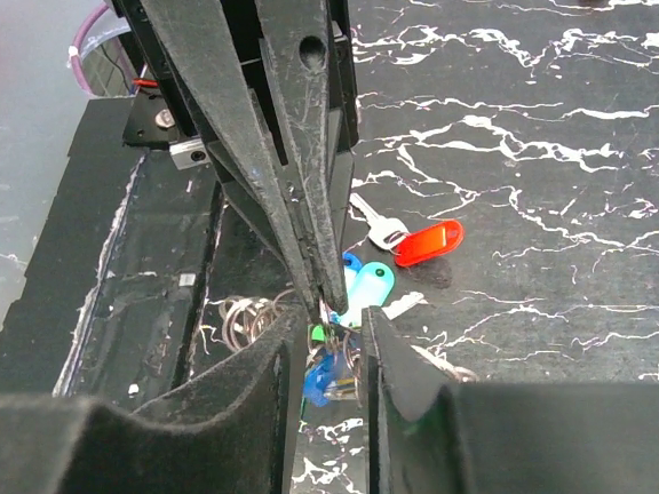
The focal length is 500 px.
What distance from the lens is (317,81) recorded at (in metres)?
0.149

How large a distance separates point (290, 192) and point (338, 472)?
0.557 ft

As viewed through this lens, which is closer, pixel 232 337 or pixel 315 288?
pixel 315 288

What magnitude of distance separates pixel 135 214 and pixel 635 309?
1.101 ft

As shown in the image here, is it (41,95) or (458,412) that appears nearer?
(458,412)

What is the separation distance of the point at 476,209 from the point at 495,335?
0.091m

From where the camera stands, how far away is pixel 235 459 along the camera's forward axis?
62mm

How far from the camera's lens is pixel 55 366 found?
0.302 m

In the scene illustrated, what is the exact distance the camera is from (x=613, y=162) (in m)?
0.342

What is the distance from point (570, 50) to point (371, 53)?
168mm

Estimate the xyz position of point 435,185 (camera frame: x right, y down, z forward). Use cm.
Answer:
(7.5, -4.3, 34.7)

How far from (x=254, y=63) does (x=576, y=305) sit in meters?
0.236

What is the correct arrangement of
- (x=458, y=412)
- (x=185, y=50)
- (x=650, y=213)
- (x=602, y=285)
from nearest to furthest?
1. (x=458, y=412)
2. (x=185, y=50)
3. (x=602, y=285)
4. (x=650, y=213)

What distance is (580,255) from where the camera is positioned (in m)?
0.307

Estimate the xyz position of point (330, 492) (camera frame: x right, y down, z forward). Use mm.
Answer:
(0, 126, 251)

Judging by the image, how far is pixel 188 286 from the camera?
12.83 inches

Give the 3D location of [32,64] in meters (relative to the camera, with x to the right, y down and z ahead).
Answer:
(-0.268, -0.165, 0.463)

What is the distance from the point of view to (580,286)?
296 mm

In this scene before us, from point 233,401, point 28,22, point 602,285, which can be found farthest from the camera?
point 28,22

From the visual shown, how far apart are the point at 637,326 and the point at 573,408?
299 millimetres

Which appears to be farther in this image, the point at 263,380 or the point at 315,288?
the point at 315,288

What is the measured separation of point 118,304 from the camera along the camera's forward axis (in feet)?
1.062

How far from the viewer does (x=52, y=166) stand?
0.392 meters
